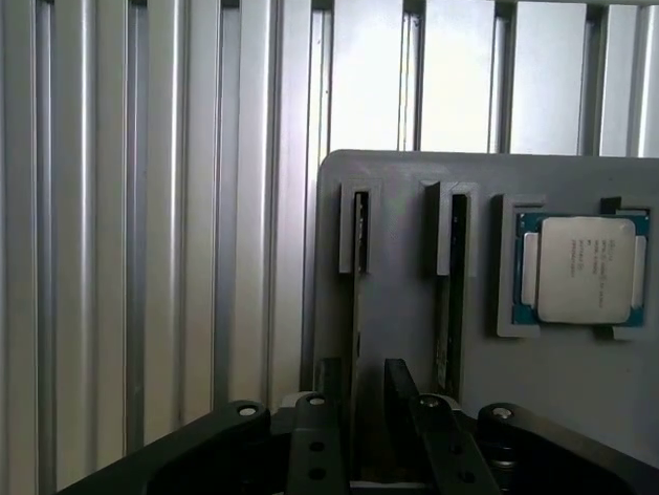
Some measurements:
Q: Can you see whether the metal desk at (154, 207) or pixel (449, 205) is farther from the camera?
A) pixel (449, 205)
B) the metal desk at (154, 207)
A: B) the metal desk at (154, 207)
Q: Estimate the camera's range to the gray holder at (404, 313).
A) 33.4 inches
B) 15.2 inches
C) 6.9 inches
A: C) 6.9 inches
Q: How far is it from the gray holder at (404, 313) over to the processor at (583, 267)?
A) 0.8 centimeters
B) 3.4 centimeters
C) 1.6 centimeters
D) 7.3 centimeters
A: D) 7.3 centimeters
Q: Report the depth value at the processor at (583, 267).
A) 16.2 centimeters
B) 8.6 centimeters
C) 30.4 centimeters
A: A) 16.2 centimeters
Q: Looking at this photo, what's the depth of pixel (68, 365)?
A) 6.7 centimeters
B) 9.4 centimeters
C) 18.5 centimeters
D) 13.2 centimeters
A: C) 18.5 centimeters
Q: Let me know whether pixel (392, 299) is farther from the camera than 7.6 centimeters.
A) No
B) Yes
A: B) Yes
